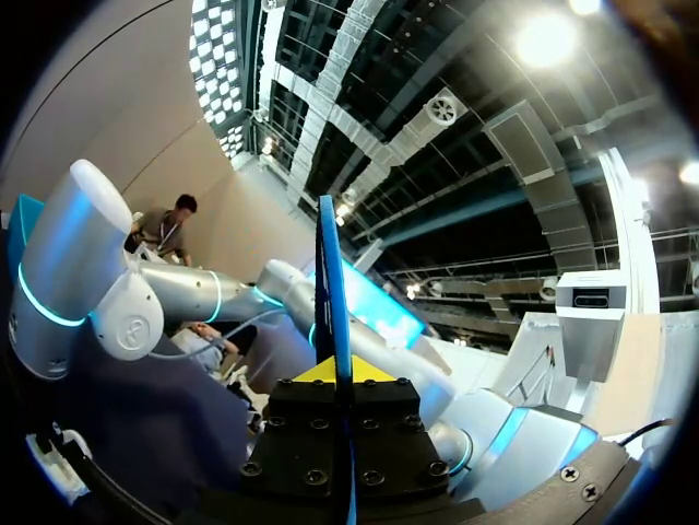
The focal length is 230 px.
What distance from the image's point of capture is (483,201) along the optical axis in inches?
165.78

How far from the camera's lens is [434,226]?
538.6 cm

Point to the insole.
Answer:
(330, 275)

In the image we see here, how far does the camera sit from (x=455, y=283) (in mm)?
6595

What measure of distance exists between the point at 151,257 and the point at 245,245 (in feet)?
3.203

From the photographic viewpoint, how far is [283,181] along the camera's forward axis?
304.15 inches

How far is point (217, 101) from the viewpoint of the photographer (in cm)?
426.1

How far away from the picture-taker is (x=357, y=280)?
6.204ft

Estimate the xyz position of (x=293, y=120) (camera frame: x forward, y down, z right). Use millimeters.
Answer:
(5527, -4204, -1546)

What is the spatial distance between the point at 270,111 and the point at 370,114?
3.344m

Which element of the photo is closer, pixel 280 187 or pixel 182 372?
pixel 182 372

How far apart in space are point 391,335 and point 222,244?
1802mm

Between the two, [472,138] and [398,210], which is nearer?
[472,138]

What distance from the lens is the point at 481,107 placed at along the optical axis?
2.623m

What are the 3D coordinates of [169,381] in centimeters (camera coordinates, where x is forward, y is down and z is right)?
(51.6, 36.7, -57.6)

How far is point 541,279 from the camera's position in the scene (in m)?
4.171

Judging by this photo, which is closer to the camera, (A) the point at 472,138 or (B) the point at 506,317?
(A) the point at 472,138

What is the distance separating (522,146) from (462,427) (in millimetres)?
4193
